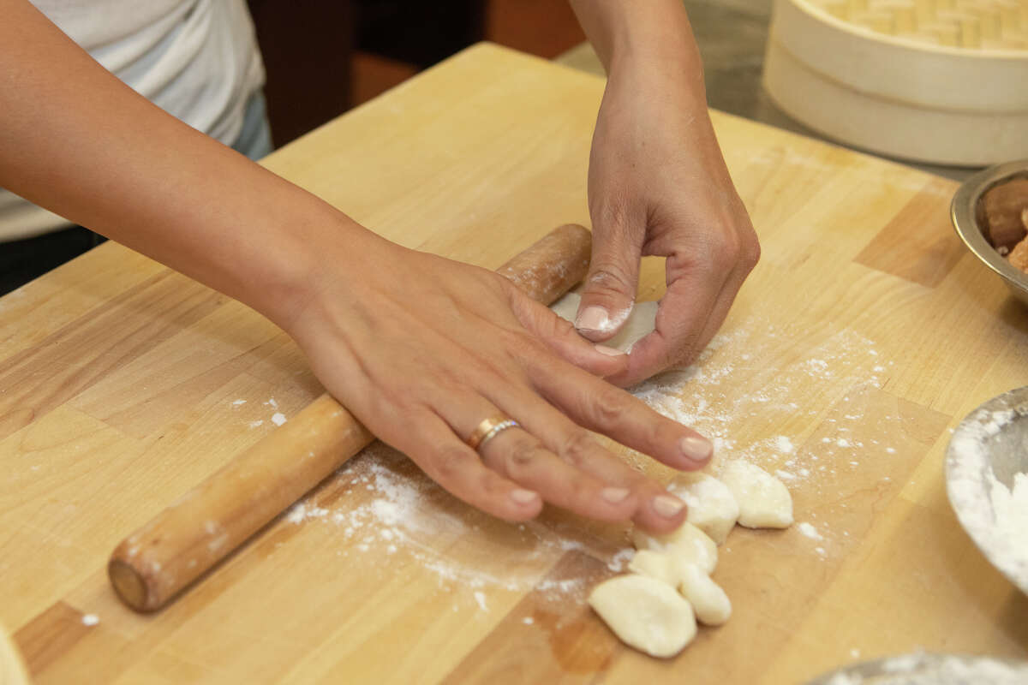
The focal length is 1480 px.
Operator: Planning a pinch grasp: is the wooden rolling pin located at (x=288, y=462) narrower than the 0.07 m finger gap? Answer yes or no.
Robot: Yes.
